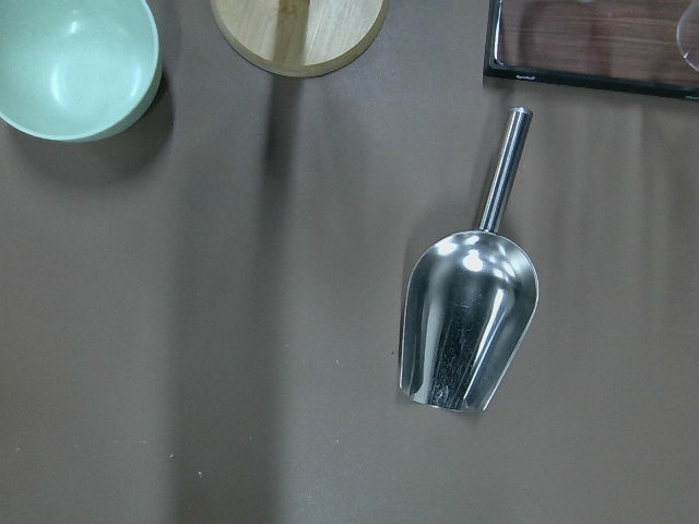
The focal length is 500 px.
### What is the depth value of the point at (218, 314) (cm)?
41

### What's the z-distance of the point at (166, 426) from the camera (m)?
0.41

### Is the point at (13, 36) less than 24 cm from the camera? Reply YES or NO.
NO

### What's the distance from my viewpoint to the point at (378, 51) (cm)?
42

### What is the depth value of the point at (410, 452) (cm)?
41

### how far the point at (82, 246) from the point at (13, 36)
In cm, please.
17

